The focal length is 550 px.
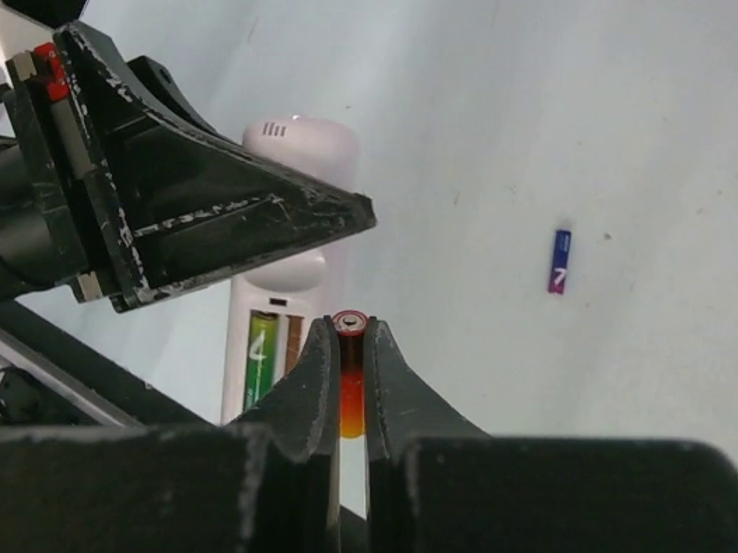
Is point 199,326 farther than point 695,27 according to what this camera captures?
Yes

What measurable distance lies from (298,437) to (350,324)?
0.213 ft

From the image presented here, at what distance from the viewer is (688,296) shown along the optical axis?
0.34m

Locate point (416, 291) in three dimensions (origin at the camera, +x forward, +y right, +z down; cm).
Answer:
(39.7, 3.4, 1.1)

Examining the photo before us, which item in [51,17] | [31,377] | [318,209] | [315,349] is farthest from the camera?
[31,377]

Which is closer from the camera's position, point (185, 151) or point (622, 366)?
point (185, 151)

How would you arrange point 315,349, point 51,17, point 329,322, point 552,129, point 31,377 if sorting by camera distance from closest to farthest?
point 315,349 → point 329,322 → point 51,17 → point 552,129 → point 31,377

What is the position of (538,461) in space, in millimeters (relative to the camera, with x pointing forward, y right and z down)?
(34, 10, 11)

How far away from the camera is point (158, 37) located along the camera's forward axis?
500mm

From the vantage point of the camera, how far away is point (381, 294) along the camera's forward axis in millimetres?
404

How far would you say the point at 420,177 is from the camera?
0.41m

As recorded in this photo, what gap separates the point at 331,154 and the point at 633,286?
24.5cm

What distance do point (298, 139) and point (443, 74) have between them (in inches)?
9.81

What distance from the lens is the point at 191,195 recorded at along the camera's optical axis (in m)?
0.20

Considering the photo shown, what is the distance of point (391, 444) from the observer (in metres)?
0.07

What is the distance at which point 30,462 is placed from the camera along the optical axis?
0.108 feet

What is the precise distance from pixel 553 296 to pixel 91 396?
387mm

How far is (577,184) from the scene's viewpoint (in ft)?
1.22

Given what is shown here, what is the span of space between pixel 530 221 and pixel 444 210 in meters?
0.06

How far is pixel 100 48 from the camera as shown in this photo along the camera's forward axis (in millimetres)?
187

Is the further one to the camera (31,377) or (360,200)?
(31,377)

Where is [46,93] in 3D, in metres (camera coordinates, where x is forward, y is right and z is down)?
(0.190, -0.114, -0.065)

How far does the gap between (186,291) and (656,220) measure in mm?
301
